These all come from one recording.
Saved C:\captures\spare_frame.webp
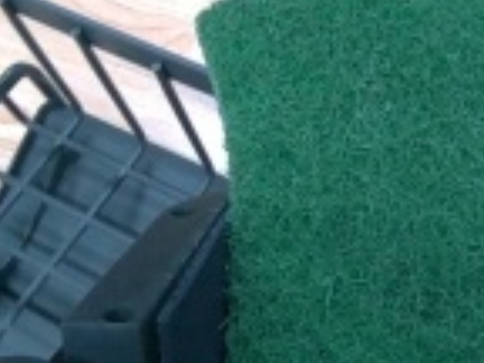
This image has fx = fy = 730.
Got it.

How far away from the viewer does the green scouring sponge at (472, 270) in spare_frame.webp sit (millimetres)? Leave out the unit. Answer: 74
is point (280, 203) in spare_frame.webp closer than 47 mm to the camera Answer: No
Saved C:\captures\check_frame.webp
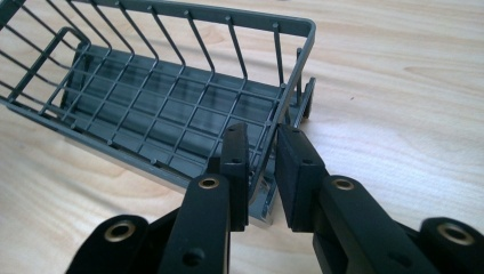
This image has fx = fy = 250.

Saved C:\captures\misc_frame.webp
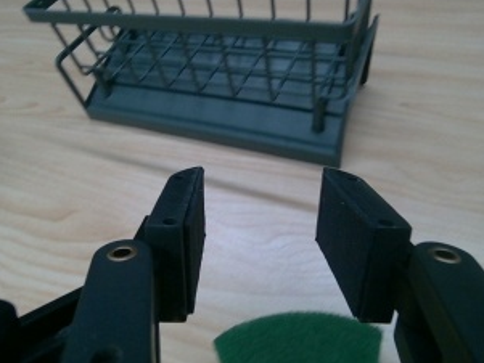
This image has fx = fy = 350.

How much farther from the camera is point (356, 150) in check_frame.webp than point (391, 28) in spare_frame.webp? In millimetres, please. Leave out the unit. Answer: 109
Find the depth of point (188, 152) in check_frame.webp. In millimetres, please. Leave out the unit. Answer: 207
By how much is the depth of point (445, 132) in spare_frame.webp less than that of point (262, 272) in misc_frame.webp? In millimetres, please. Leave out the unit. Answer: 126
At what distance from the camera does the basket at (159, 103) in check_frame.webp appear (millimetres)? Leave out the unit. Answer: 224
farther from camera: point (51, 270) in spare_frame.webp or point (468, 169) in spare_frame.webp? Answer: point (51, 270) in spare_frame.webp
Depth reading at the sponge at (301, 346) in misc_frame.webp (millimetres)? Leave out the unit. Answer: 152
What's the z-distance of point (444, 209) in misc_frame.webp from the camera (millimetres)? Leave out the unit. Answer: 210
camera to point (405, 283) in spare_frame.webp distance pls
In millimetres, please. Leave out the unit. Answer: 76
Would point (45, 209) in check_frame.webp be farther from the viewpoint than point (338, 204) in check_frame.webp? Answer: Yes
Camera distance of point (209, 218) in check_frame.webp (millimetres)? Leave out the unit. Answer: 59
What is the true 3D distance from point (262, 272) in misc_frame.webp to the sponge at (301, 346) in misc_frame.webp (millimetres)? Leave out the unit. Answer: 58
